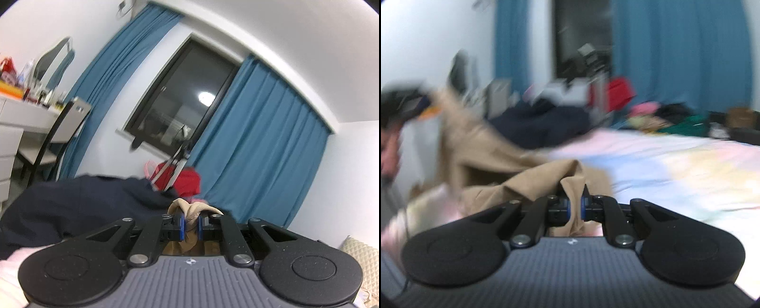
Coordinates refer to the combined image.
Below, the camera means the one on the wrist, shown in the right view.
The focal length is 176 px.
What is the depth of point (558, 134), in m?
0.662
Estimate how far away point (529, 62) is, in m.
1.983
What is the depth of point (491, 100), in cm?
140.1
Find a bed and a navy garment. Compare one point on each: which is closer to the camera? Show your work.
Bed: pixel (677, 166), depth ≈ 49.1 cm
Navy garment: pixel (542, 125), depth ≈ 61.9 cm
Depths: 49.1 < 61.9
Answer: bed
